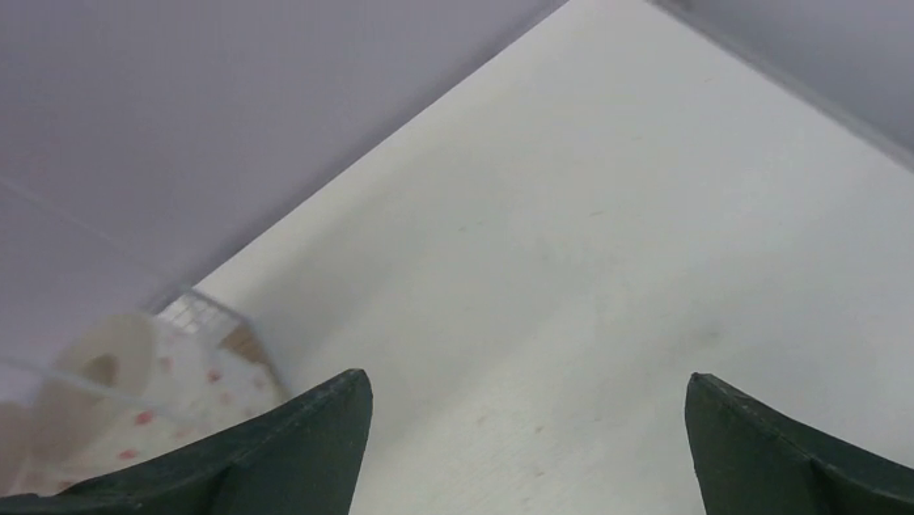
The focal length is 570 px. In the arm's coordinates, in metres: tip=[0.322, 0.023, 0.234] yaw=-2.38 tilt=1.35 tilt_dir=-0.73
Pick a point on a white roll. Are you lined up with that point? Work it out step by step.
White roll: pixel (131, 380)
Where the gripper would land, going straight down: (662, 505)
Gap right in the picture ≈ -0.317 m
Gap up in the picture ≈ 0.076 m
Picture right, in the arm's axes = (cos(yaw), sin(yaw)) = (cos(-2.38), sin(-2.38)) = (-0.724, -0.690)
Picture up, in the arm's axes = (-sin(yaw), cos(yaw)) = (0.690, -0.724)
Move = gap right × picture right + gap up × picture up = -0.317 × (-0.724, -0.690) + 0.076 × (0.690, -0.724) = (0.282, 0.164) m
Target = tip + move = (0.322, 0.023) + (0.282, 0.164) = (0.604, 0.187) m
Distance to move = √(0.282² + 0.164²) = 0.326 m
Lined up (within 0.02 m)? 0.326 ≥ 0.02, so no
